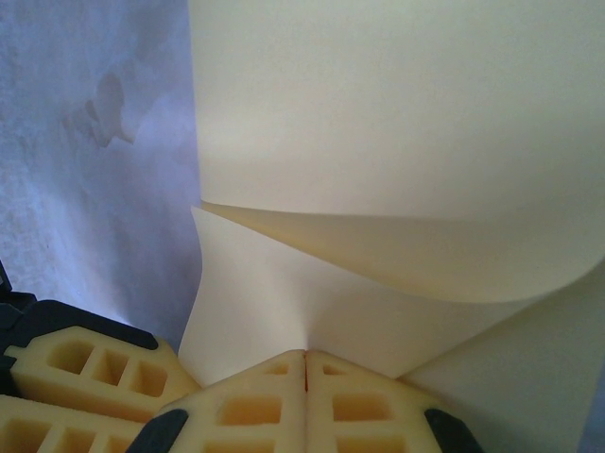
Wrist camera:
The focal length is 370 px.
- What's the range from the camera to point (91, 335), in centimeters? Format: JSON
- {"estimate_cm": 11.5}
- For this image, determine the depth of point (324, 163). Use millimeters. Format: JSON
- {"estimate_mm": 79}
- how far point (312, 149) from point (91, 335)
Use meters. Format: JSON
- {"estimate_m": 0.092}
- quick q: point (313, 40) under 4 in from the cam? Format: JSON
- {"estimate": true}
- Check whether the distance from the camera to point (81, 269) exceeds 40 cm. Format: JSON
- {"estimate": false}
